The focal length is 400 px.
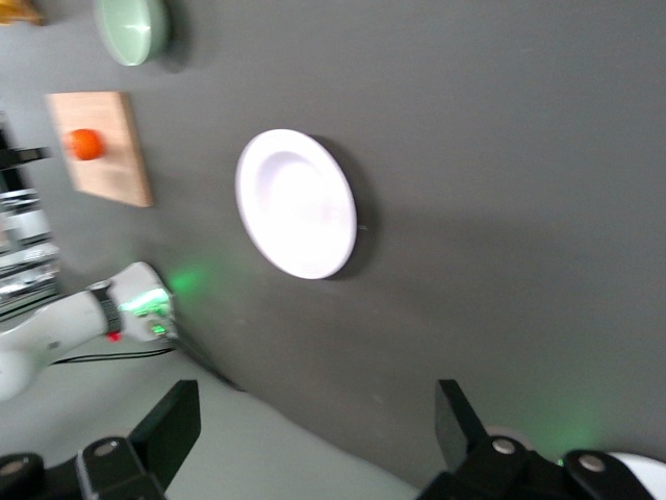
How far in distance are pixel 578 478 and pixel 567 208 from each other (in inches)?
14.14

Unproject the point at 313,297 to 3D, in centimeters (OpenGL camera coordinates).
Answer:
(-3.7, -7.6, -66.8)

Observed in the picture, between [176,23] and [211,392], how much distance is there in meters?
0.75

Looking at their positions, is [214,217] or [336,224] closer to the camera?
[336,224]

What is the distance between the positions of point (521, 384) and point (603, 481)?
0.45m

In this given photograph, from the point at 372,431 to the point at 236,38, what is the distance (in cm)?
66.5

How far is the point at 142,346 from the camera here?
3.586 feet

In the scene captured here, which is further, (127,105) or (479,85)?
(127,105)

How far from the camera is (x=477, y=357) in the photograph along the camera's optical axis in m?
0.52

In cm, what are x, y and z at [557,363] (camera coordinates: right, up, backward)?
(25.1, -12.7, -45.3)

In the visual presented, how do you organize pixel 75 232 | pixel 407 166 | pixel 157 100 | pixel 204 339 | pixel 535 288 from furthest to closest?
1. pixel 75 232
2. pixel 204 339
3. pixel 157 100
4. pixel 407 166
5. pixel 535 288

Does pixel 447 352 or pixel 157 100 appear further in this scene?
pixel 157 100

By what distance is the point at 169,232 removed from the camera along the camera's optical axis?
0.88 m

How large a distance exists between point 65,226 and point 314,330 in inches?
41.03

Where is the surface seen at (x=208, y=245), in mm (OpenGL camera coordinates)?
(-255, 12, -805)

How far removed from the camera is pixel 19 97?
44.45 inches

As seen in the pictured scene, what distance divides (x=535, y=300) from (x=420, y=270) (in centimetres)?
13.9

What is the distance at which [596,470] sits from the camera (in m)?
0.09

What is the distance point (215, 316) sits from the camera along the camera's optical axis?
0.89 meters

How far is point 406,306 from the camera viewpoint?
1.826 ft

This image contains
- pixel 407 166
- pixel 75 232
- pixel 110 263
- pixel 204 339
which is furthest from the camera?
pixel 75 232

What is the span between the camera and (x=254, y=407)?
2.896 feet

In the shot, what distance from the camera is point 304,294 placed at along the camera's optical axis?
2.234 ft
